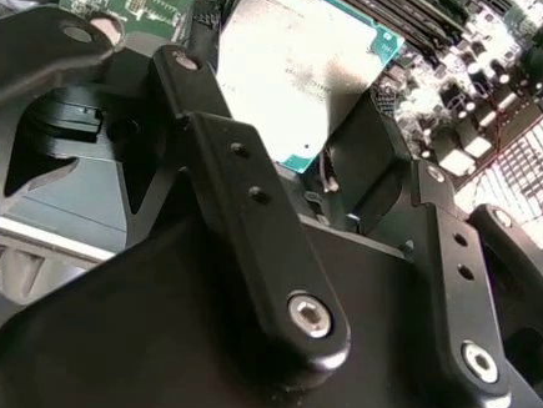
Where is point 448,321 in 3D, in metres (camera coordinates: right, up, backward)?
(0.030, -0.020, -0.081)

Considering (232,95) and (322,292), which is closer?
(322,292)

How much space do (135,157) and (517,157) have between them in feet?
0.99

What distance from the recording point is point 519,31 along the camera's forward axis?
326 mm

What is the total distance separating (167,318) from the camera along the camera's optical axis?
0.226 ft

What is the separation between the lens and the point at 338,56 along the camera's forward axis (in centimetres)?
14.7

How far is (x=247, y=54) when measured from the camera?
141 mm

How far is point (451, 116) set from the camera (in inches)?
14.47

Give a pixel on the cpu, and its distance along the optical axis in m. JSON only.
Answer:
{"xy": [305, 65], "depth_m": 0.146}

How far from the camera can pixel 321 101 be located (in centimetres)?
15.2

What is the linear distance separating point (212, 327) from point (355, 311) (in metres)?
0.03

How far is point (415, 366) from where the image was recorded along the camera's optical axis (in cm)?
8.0

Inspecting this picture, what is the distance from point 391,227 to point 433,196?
0.01 m

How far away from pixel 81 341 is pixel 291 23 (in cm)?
10.7

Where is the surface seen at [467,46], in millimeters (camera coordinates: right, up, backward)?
(128, 103, -324)

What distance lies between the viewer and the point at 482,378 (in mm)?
74

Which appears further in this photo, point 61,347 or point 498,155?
point 498,155

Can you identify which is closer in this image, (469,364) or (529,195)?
(469,364)
